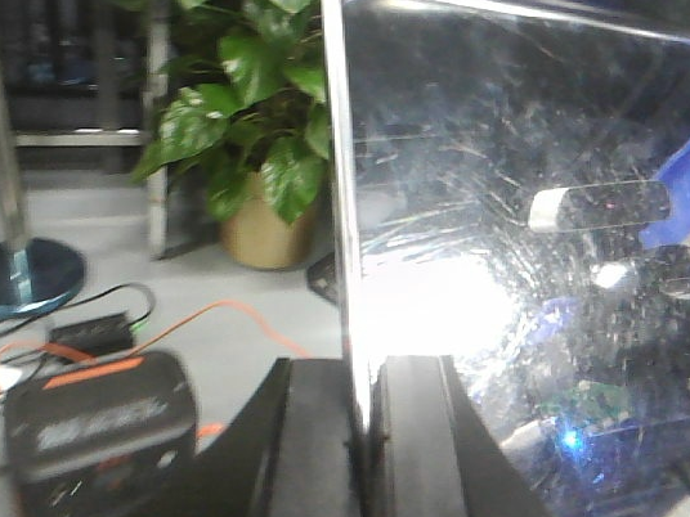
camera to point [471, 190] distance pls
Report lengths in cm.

about 19.2 cm

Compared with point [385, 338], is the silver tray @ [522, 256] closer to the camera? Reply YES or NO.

NO

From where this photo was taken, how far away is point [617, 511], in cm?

about 19.8 cm

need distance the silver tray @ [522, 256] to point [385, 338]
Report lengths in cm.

about 5.8 cm

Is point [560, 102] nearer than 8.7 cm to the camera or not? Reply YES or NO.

NO

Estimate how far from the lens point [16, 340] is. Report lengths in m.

about 1.462 m

